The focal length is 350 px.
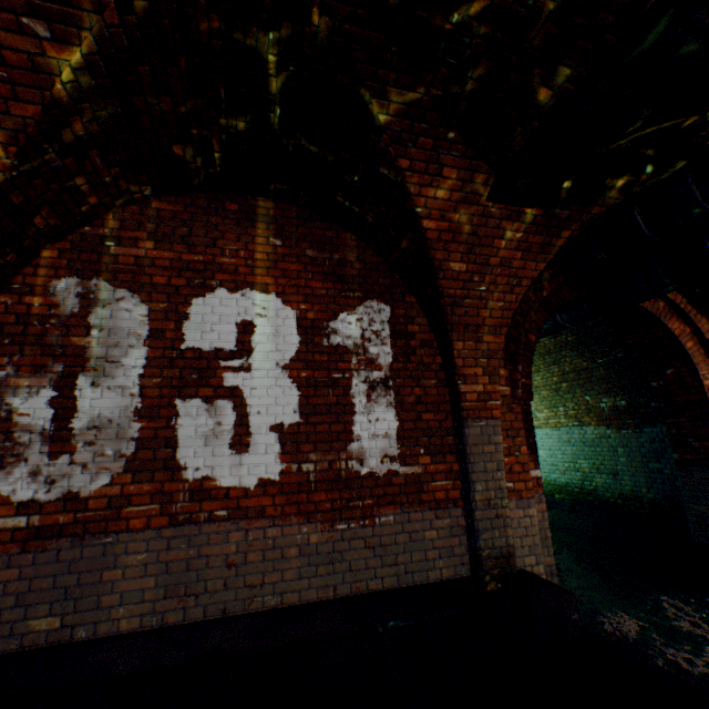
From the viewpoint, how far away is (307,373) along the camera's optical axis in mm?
3656

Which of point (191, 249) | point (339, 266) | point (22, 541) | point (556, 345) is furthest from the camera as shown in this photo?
point (556, 345)

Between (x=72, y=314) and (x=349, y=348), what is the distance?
259 centimetres

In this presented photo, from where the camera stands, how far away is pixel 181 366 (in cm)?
334

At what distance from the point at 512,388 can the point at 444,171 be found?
2.49 meters

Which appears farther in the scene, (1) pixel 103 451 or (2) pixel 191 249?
(2) pixel 191 249

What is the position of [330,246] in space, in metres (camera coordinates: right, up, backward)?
(-0.27, 1.24, -4.07)

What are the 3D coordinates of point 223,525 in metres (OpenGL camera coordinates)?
(-1.16, -1.51, -3.13)

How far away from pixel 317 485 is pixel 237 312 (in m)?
1.89

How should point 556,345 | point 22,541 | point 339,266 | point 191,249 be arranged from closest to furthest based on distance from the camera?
1. point 22,541
2. point 191,249
3. point 339,266
4. point 556,345

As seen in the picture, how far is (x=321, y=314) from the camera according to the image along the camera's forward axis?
3.85m

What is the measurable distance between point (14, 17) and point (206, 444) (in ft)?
10.2

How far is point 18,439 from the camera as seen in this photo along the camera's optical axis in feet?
9.45

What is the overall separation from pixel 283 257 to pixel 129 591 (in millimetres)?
3302

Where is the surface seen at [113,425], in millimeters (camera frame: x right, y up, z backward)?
(-2096, -622, -3084)

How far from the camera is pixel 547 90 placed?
2529 millimetres

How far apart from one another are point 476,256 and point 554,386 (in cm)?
629

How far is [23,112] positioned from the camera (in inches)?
94.2

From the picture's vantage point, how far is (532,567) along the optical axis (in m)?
3.73

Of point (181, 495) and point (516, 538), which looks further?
point (516, 538)

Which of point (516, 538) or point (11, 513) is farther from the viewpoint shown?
point (516, 538)

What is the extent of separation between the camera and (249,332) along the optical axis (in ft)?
11.8

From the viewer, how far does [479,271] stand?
380cm
